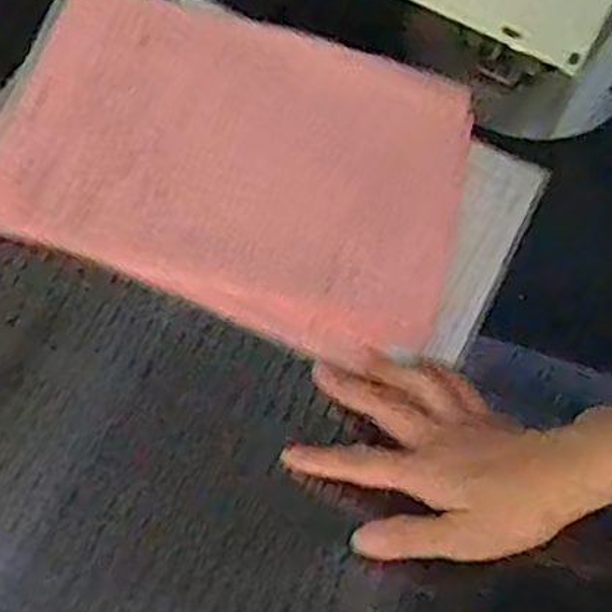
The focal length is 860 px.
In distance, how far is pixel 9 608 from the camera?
1.411 ft

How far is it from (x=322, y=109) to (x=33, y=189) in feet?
0.648

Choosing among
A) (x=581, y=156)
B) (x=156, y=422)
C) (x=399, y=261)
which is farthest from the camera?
(x=581, y=156)

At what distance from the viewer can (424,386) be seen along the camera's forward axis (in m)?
0.488

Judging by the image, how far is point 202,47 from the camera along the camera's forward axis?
0.597 m

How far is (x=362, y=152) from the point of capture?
584 mm

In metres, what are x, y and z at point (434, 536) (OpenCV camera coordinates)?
(0.064, 0.115, 0.432)

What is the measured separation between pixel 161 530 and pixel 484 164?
0.329 meters

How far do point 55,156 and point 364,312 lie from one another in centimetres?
22.4

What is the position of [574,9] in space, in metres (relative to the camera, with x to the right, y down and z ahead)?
(0.172, -0.190, 0.549)

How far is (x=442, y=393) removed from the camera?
0.485 meters

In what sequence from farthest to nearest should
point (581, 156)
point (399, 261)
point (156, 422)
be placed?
point (581, 156) → point (399, 261) → point (156, 422)

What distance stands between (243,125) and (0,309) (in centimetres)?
19.6

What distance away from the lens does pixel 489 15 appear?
58.7 cm

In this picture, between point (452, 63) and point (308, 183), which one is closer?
point (308, 183)

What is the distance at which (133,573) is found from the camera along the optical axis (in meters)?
0.451

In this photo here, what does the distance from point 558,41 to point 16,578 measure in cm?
46.5

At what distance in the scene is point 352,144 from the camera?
1.914ft

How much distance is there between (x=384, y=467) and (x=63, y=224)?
24.6cm

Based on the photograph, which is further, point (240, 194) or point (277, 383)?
point (240, 194)

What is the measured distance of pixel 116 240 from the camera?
0.533 metres

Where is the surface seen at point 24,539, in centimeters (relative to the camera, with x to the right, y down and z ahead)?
(-14.6, 12.1, 44.9)
